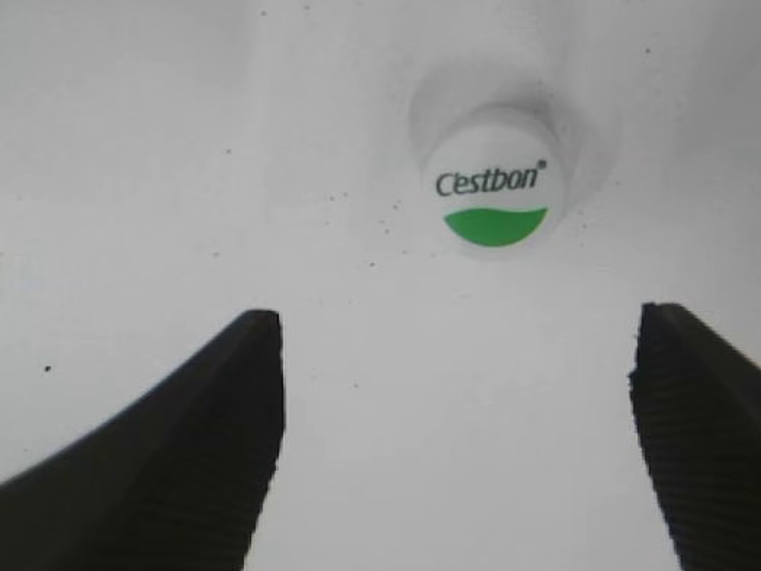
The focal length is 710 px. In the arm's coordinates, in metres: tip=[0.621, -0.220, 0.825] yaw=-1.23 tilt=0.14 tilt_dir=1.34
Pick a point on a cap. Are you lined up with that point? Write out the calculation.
Cap: at (494, 185)
Where the gripper would land: (476, 284)
Gap right in the picture ≈ 0.004 m
Gap up in the picture ≈ 0.026 m
Picture right, in the arm's axes = (cos(yaw), sin(yaw)) = (cos(-1.23), sin(-1.23)) = (0.334, -0.942)
Picture up, in the arm's axes = (-sin(yaw), cos(yaw)) = (0.942, 0.334)
Move = gap right * picture right + gap up * picture up = 0.004 * (0.334, -0.942) + 0.026 * (0.942, 0.334) = (0.026, 0.005) m
Goal = tip + move = (0.621, -0.220) + (0.026, 0.005) = (0.647, -0.215) m
Length of the move = sqrt(0.026^2 + 0.005^2) = 0.026 m
Lined up (within 0.02 m)? 0.026 >= 0.02, so no
